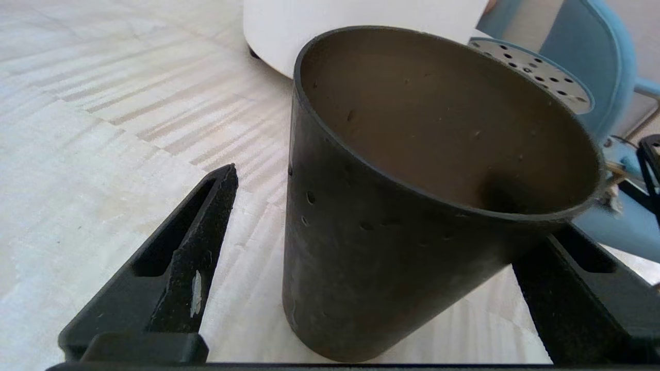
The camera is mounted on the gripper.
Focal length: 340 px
Question: Which has more distance from the camera: the spot at pixel <494, 241> or the spot at pixel <412, 80>?
Answer: spot at pixel <412, 80>

Question: Which of the two, the spot at pixel <253, 227> or the spot at pixel <66, 119>, is further from the camera?
Answer: spot at pixel <66, 119>

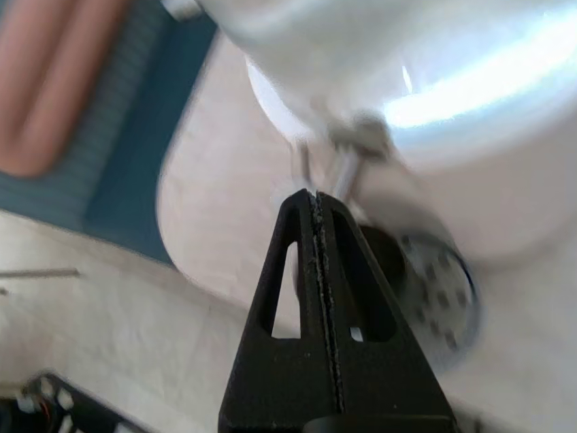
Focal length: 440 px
Question: Which has more distance from the camera: the spot at pixel <22, 227> or the spot at pixel <104, 191>?
Answer: spot at pixel <22, 227>

Question: Which of the two, the spot at pixel <87, 60> or the spot at pixel <237, 291>, is further from the camera?
Answer: spot at pixel <87, 60>

